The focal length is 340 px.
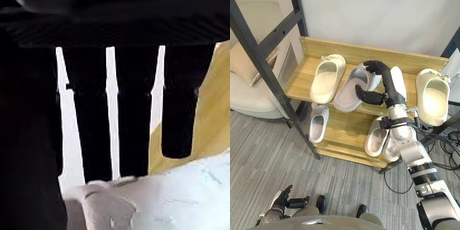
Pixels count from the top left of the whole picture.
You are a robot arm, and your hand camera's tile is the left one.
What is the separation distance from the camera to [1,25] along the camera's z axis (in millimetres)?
57

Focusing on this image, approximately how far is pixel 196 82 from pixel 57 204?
0.07m

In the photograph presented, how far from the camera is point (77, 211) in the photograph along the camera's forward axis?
0.12 metres

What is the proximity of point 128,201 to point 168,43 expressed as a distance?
67 mm

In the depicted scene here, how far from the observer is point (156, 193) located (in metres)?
0.12

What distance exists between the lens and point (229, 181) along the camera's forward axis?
0.431 ft

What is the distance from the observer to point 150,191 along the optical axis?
12.4cm

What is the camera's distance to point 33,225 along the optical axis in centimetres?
6.3

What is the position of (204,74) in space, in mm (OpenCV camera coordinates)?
(31, -14, 119)

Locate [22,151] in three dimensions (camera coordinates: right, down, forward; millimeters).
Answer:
(-17, 7, 59)

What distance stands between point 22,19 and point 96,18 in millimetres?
12

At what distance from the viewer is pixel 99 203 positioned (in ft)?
0.39

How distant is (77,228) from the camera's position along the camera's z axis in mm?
113

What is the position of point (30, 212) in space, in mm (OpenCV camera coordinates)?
(-16, 18, 62)

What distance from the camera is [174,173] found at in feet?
0.44

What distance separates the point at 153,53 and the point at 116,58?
12mm
